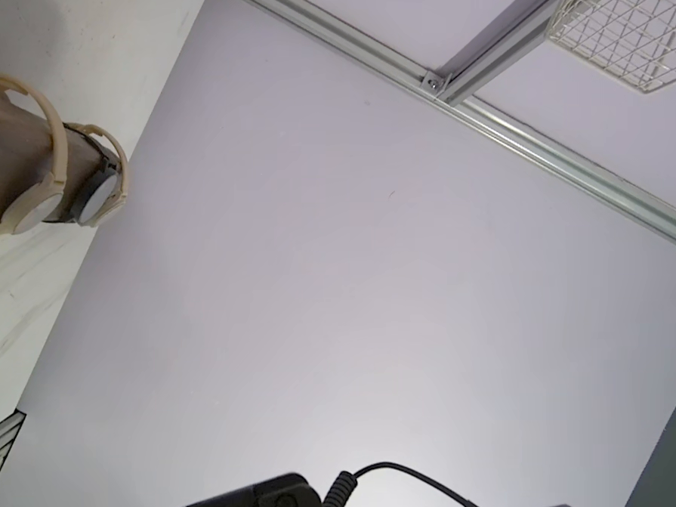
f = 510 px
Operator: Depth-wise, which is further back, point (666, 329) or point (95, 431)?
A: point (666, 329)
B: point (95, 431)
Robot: A: point (666, 329)
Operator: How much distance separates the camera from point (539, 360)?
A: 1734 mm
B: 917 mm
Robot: B: 917 mm
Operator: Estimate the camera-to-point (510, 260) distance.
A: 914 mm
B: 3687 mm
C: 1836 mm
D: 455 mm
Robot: A: 914 mm
